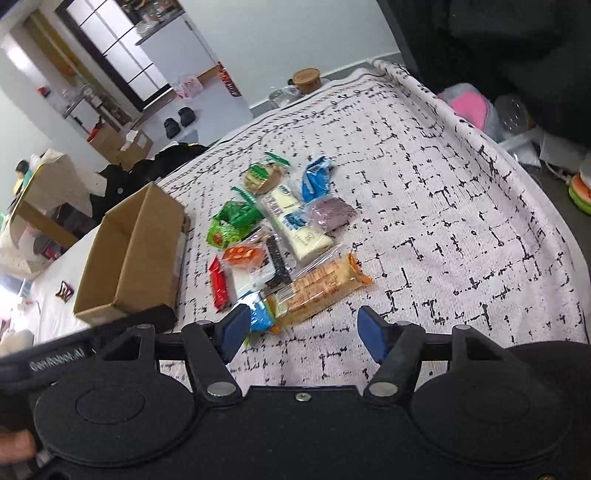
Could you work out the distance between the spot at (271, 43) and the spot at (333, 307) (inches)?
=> My estimate is 51.4 inches.
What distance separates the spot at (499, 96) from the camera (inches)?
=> 9.6 inches, roughly.
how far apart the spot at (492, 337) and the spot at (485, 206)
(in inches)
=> About 5.0 inches, straight-line.
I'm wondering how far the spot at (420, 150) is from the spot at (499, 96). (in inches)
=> About 5.5 inches apart.
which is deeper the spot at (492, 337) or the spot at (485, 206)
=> The spot at (485, 206) lies farther out.
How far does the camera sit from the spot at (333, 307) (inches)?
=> I'd say 10.0 inches.
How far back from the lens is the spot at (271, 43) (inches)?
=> Maybe 41.6 inches.
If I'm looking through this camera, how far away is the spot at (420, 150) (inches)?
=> That's 11.4 inches.
